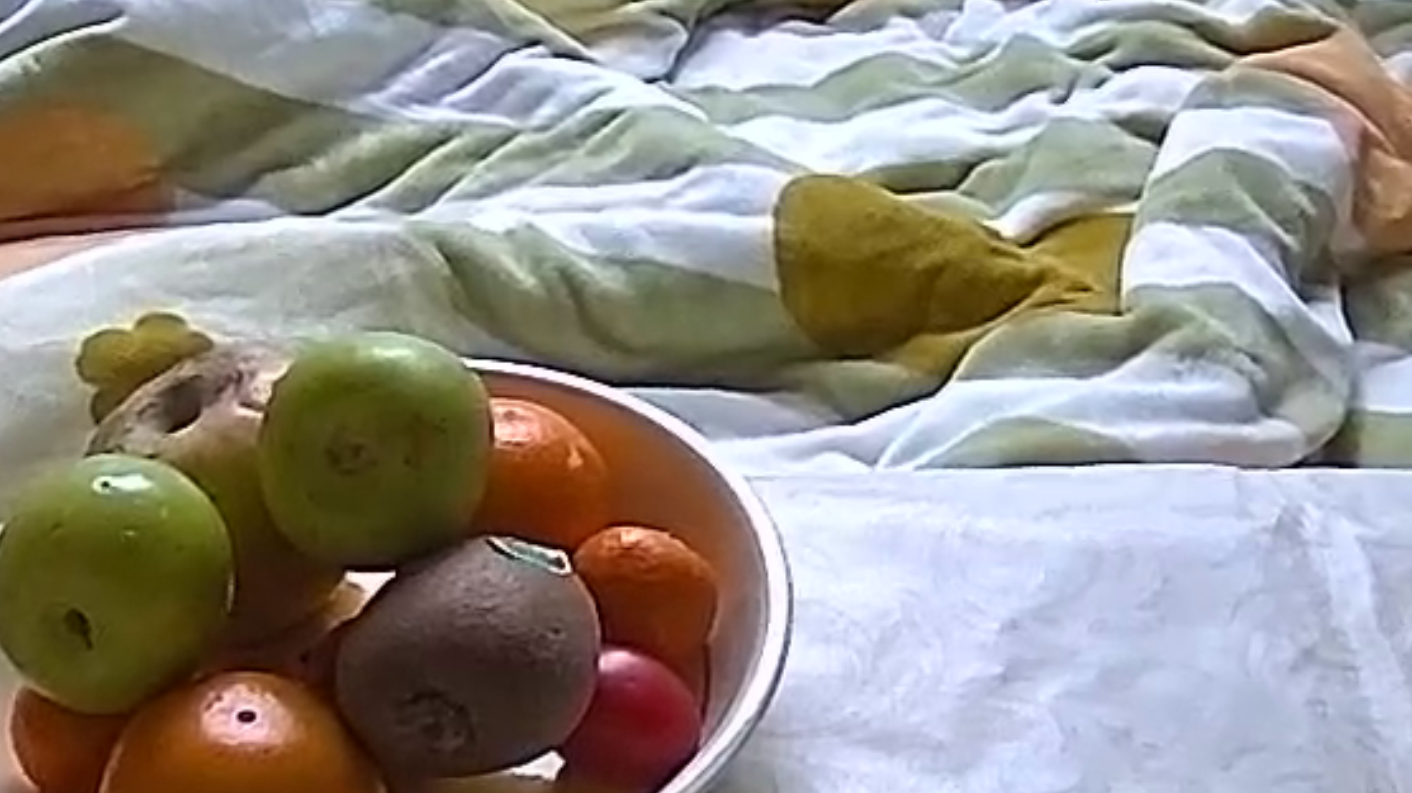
Question: Does the brown kiwi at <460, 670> span less than 0.095 meters in width? (Y/N)
Answer: Y

Question: the spot where the brown kiwi at <460, 670> is: what camera-relative move (left/right, up/down, forward/back) gets the small red fruit at <642, 725> there? Answer in m.
Answer: 0.032 meters left, 0.012 meters up, 0.034 meters back

